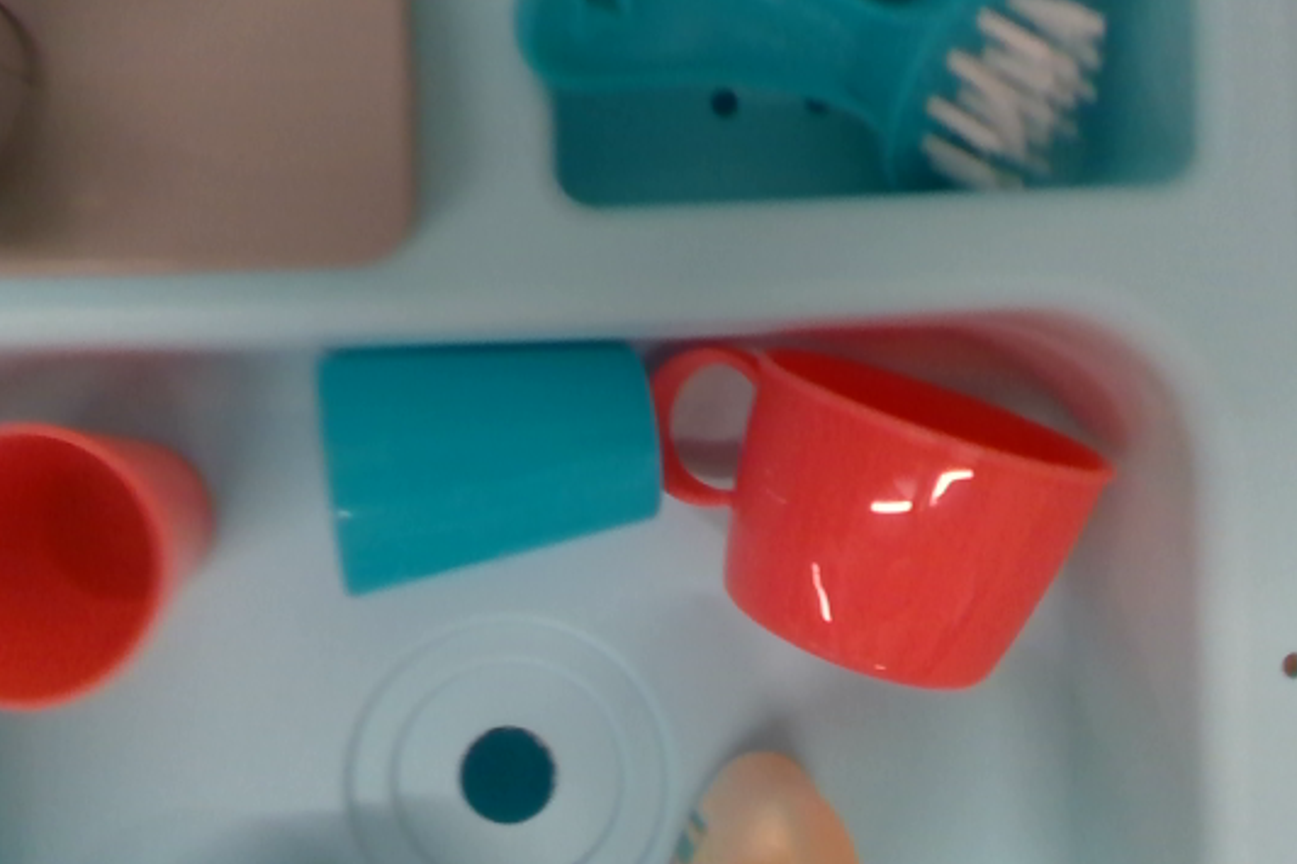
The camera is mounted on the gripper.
> Camera distance of the red mug at pixel (891,519) in inches? Leave out the unit.
8.9
> Is the teal brush at pixel (806,40) or is the drain at pixel (507,775) the farther one from the camera?
drain
